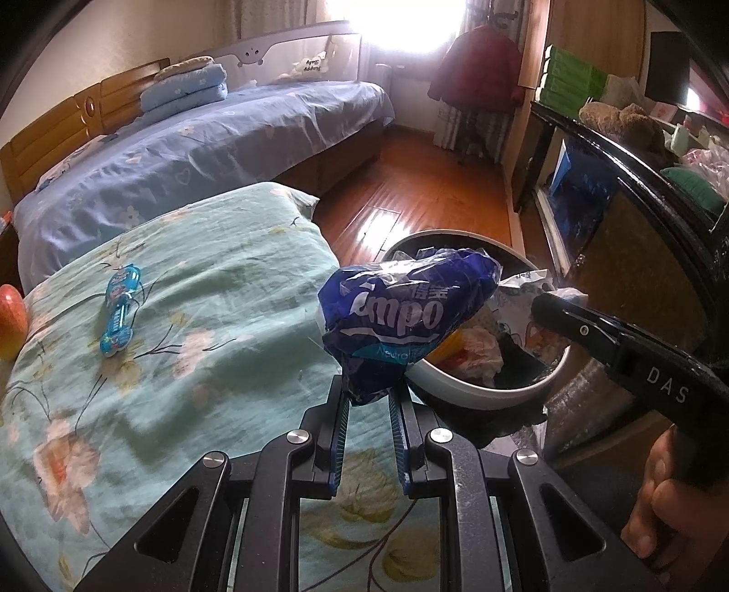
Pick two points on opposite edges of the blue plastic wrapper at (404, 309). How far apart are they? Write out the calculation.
Actual size ≈ 4.3 cm
Endpoints: (364, 265), (437, 345)
Size in pixels = sqrt((437 - 364)^2 + (345 - 265)^2) = 108 px
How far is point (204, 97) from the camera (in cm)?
100.1
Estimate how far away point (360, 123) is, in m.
1.092
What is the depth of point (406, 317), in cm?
10.3
